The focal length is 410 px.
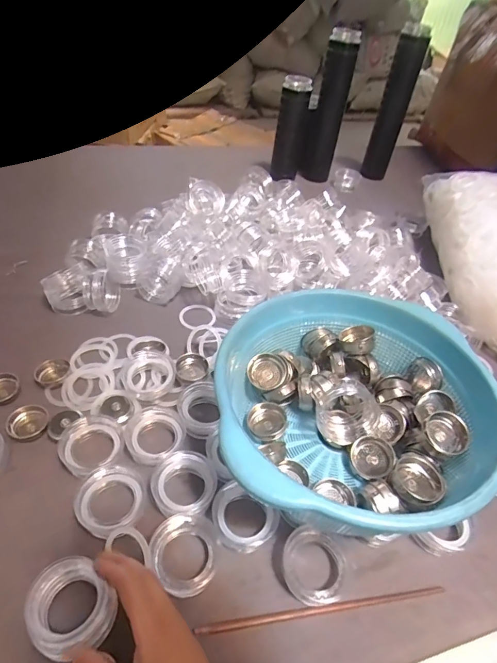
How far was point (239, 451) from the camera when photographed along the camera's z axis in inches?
13.17

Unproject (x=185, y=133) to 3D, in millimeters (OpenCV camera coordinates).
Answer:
(-358, -1132, 2327)

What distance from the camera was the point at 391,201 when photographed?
103.7 cm

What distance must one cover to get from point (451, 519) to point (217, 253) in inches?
20.35

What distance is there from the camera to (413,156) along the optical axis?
122.5 cm

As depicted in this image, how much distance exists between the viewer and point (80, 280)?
631 millimetres

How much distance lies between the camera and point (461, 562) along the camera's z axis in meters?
0.43

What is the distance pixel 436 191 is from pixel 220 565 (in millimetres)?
834

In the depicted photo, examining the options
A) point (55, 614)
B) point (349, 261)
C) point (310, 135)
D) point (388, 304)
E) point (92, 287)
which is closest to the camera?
point (55, 614)

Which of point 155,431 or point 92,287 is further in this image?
point 92,287

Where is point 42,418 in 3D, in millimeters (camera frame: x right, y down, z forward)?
(-251, 106, 497)

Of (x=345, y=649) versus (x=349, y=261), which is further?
(x=349, y=261)

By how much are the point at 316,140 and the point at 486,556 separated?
3.074 feet

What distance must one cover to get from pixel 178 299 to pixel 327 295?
0.28m

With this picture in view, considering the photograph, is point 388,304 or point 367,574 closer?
point 367,574

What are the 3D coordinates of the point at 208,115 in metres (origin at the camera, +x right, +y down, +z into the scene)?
(-0.248, -1.322, 2.496)

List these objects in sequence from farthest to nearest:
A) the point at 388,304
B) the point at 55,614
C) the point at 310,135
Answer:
the point at 310,135
the point at 388,304
the point at 55,614

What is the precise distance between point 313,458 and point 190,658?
0.742 ft

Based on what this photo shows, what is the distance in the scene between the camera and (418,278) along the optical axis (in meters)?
0.69

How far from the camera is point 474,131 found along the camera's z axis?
105.8 centimetres

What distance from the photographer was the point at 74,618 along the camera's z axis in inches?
14.33

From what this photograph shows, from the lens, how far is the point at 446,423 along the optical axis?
44.1cm

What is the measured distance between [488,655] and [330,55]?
1198 mm
